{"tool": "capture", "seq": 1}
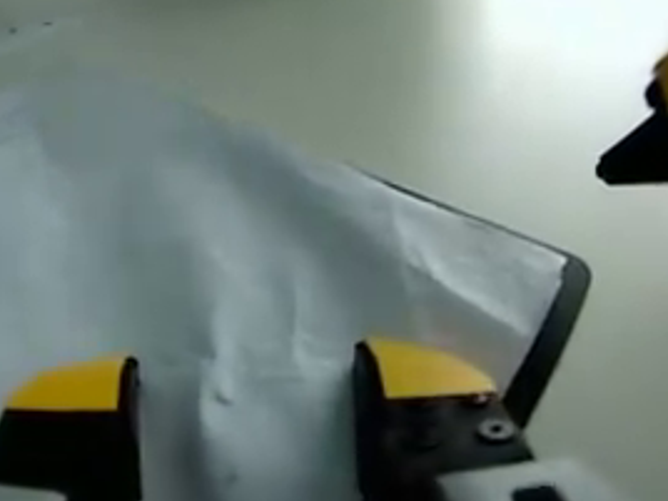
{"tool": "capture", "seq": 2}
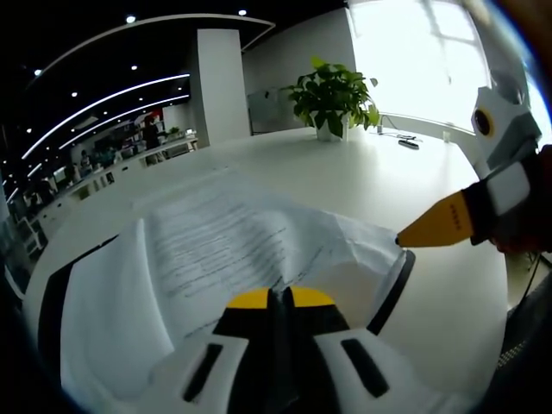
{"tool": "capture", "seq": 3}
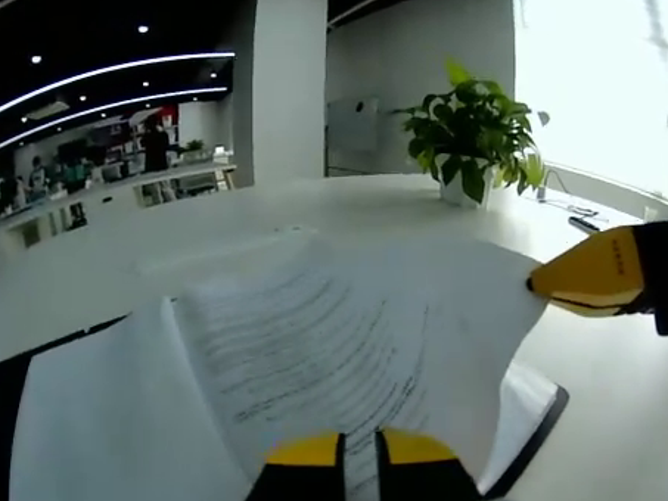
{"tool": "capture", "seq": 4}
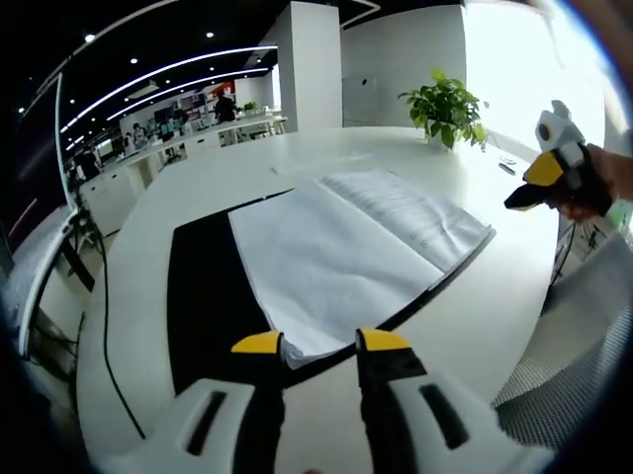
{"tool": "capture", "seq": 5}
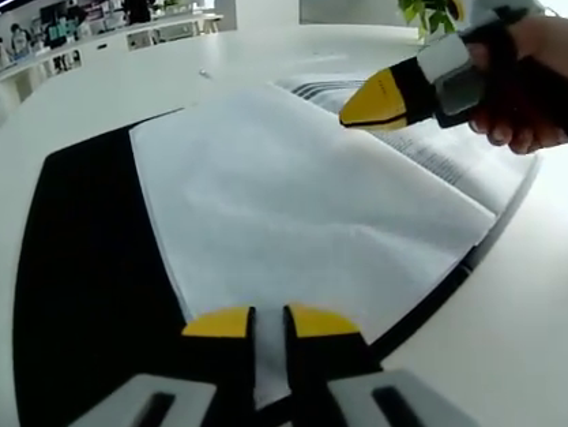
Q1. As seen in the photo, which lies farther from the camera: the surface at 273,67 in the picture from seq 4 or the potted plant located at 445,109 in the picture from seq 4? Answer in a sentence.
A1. It's the surface at 273,67 in the picture from seq 4.

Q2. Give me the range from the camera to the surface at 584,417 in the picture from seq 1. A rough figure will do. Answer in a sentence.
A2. The depth is 13 centimetres.

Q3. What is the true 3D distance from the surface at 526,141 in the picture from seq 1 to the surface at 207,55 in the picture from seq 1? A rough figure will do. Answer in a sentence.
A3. They're about 21 centimetres apart.

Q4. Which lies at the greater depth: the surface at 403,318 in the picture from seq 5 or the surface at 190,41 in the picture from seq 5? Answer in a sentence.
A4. The surface at 190,41 in the picture from seq 5 is the more distant one.

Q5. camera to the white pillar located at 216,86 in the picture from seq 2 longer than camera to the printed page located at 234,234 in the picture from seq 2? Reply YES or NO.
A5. YES

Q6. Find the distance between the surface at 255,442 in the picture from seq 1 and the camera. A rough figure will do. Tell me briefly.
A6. About 11 centimetres from the camera.

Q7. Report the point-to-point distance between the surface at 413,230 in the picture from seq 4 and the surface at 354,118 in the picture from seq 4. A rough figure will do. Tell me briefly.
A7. Estimated: 356 centimetres.

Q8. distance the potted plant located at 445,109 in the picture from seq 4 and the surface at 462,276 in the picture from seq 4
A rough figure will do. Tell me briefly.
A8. 74 centimetres or so.

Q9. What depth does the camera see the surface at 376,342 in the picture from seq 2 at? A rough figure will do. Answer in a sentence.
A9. Its depth is about 5 centimetres.

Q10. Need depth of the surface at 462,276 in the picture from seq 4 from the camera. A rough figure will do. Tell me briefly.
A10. About 21 centimetres.

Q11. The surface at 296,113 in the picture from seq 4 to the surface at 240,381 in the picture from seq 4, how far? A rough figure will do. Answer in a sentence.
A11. It comes to 296 centimetres.

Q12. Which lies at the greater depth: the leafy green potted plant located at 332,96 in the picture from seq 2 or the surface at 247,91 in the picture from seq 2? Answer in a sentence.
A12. The surface at 247,91 in the picture from seq 2, it's more distant.

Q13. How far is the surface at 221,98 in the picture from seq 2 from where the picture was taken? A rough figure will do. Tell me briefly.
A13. 231 centimetres, roughly.

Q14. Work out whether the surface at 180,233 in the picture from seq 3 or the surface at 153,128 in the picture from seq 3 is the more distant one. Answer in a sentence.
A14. The surface at 153,128 in the picture from seq 3, it's more distant.

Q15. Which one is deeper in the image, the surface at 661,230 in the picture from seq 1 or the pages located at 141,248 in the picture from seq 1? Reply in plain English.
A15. The surface at 661,230 in the picture from seq 1, I'd say.

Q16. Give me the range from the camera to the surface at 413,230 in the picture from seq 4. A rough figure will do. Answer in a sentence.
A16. The surface at 413,230 in the picture from seq 4 sits about 27 centimetres away.

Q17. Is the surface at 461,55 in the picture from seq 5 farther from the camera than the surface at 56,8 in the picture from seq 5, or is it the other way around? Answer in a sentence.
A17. The surface at 56,8 in the picture from seq 5 lies farther out.

